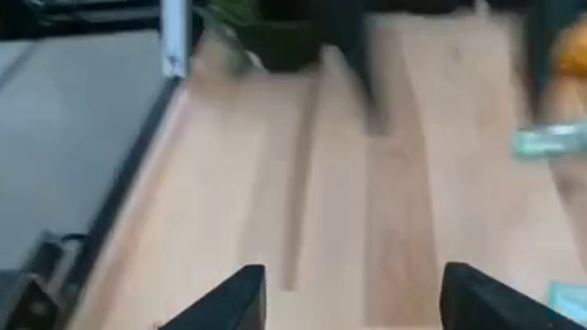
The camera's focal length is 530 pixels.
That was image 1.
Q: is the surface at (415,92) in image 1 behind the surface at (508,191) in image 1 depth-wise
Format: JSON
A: {"estimate": true}
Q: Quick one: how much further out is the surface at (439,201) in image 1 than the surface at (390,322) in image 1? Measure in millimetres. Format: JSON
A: {"estimate_mm": 69}
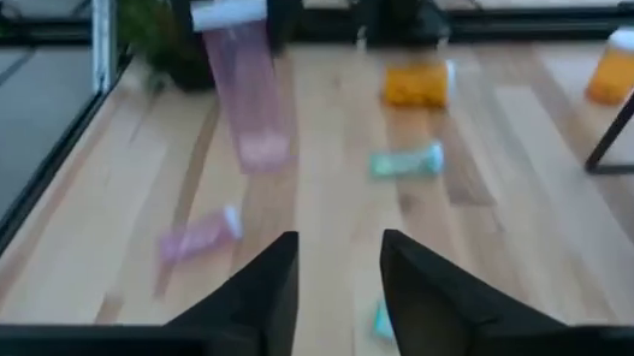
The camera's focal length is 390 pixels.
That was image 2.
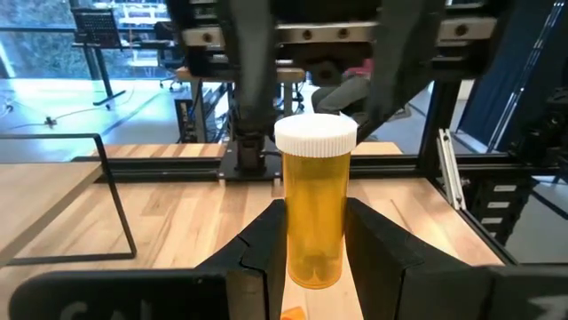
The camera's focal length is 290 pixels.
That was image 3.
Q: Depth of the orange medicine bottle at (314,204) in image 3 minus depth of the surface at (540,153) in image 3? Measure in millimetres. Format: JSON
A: {"estimate_mm": -484}
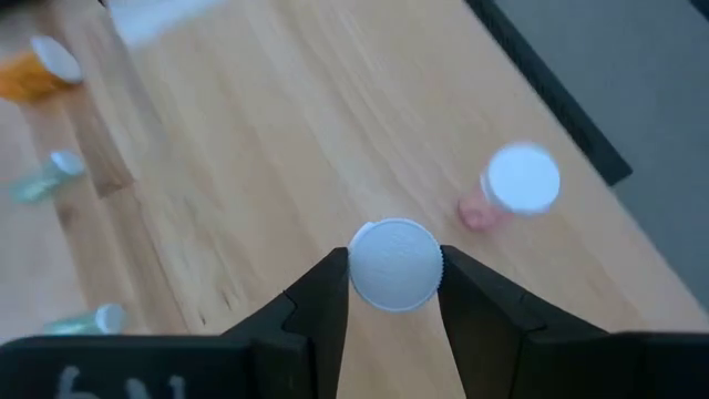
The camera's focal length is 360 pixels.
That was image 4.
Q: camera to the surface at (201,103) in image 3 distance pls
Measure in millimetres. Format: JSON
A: {"estimate_mm": 1868}
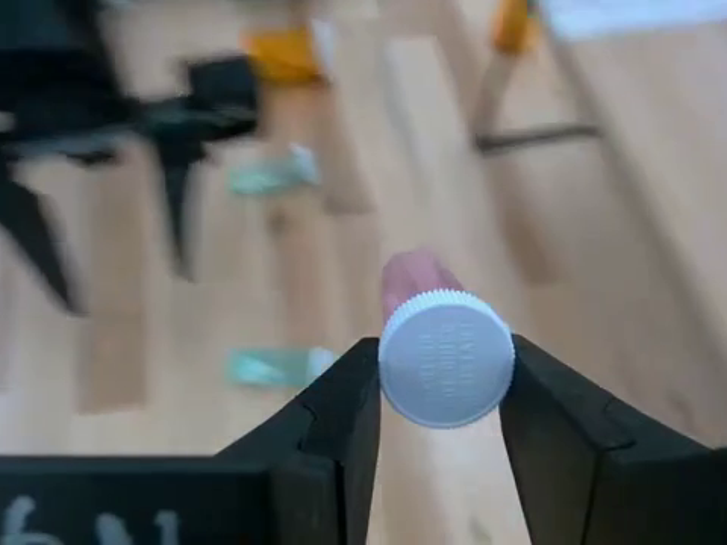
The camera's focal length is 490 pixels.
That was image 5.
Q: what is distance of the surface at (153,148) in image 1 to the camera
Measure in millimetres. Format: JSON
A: {"estimate_mm": 467}
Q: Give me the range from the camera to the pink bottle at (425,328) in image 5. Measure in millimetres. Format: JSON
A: {"estimate_mm": 94}
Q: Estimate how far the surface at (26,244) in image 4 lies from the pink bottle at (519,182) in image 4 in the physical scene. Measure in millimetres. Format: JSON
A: {"estimate_mm": 448}
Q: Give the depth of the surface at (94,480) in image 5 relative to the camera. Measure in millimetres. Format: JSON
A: {"estimate_mm": 37}
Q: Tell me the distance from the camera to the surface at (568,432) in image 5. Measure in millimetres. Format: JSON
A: {"estimate_mm": 68}
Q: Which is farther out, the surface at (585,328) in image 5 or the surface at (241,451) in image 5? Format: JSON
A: {"estimate": "surface at (585,328) in image 5"}
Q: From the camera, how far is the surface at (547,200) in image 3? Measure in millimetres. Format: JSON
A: {"estimate_mm": 2086}
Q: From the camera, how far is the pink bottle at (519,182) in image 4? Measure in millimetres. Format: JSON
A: {"estimate_mm": 131}
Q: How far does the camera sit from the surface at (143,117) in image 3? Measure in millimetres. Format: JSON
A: {"estimate_mm": 3250}
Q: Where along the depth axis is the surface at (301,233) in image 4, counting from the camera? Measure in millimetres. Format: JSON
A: {"estimate_mm": 193}
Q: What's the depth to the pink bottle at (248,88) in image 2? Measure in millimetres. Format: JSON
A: {"estimate_mm": 151}
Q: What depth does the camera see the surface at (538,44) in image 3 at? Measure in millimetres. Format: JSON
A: {"estimate_mm": 2167}
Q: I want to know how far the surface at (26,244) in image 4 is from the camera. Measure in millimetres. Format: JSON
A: {"estimate_mm": 351}
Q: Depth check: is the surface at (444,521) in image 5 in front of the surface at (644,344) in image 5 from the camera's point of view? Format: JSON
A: {"estimate": true}
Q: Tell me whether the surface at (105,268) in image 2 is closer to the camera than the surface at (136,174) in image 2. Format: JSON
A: {"estimate": true}
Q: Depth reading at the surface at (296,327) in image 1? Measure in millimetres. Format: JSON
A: {"estimate_mm": 312}
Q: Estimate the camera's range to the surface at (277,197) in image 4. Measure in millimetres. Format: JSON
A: {"estimate_mm": 198}
